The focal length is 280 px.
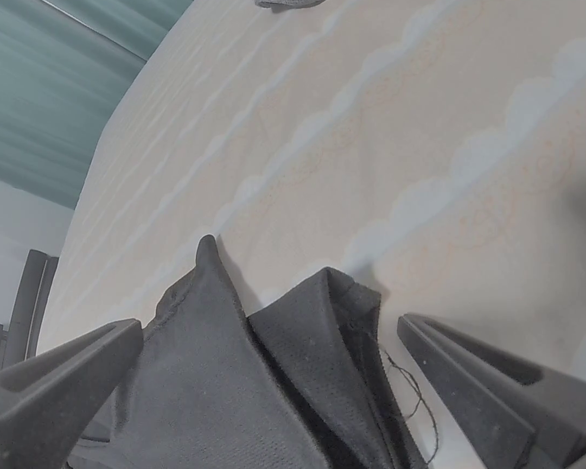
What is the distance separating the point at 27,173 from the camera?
66.65 inches

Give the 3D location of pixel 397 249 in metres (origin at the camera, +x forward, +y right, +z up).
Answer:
(0.106, 0.040, -0.007)

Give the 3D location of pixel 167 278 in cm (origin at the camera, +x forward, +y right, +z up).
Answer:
(21.5, -10.0, -3.8)

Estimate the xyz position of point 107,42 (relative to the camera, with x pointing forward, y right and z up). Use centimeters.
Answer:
(108.5, -99.6, 100.6)

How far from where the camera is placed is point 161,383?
0.16m

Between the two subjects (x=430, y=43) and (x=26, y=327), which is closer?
(x=430, y=43)

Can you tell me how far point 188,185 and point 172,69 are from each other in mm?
426

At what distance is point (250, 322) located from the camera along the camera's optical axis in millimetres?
131

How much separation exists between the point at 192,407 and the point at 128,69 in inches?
68.74

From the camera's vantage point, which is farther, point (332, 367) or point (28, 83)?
point (28, 83)

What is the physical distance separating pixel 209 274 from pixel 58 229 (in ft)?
8.93

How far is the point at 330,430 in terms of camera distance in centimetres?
9.1

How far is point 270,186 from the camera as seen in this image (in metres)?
0.16

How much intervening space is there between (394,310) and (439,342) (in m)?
0.03

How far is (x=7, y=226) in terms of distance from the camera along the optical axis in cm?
158.4

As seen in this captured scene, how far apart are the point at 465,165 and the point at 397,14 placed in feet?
0.35

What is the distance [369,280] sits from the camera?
0.11 metres

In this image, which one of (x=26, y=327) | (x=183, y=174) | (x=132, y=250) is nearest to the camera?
(x=183, y=174)

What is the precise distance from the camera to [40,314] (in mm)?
1559

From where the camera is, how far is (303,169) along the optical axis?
0.493ft

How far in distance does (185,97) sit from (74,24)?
1.46 m

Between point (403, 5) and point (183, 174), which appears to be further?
point (183, 174)

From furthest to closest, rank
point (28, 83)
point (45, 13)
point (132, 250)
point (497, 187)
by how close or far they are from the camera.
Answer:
point (28, 83), point (45, 13), point (132, 250), point (497, 187)
